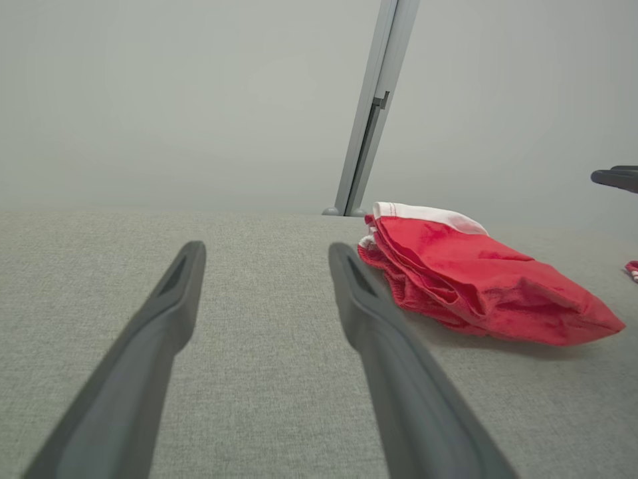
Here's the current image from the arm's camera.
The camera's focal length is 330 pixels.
Answer this for the image: the garment at 471,279 closer to the camera than point 59,122? Return JSON. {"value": true}
Estimate the distance that separates point 587,442 and the garment at 471,279. In centimeters, please. No need to be exact. Return JSON. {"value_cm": 12}
Quick one: depth of point 621,378, in centimeters? No need to be exact. Return JSON. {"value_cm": 28}
checking depth order, point 0,229 or point 131,21 nearer the camera? Return JSON. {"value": "point 0,229"}
Who is nearer to the camera, point 587,442 or point 125,406? Return JSON. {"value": "point 125,406"}
